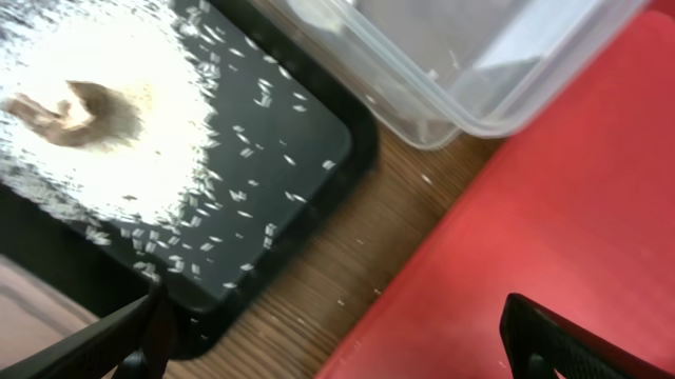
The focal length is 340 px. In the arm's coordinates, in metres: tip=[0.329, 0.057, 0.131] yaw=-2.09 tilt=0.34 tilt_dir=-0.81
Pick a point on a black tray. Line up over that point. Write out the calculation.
Black tray: at (90, 273)
Spot straight below the gripper: (317, 222)
Error right in the picture ~ -0.140 m
Error up in the picture ~ -0.034 m
Picture right, in the arm's axes = (cos(yaw), sin(yaw)) = (cos(-2.09), sin(-2.09)) = (-0.496, -0.868)
Picture up, in the arm's axes = (-sin(yaw), cos(yaw)) = (0.868, -0.496)
Move = error right * picture right + error up * picture up = -0.140 * (-0.496, -0.868) + (-0.034) * (0.868, -0.496) = (0.040, 0.138) m
Target = tip + move = (0.329, 0.057) + (0.040, 0.138) = (0.369, 0.195) m
Distance to move = sqrt(0.040**2 + 0.138**2) = 0.144 m
Lined up already (within 0.02 m)? 0.144 >= 0.02, so no
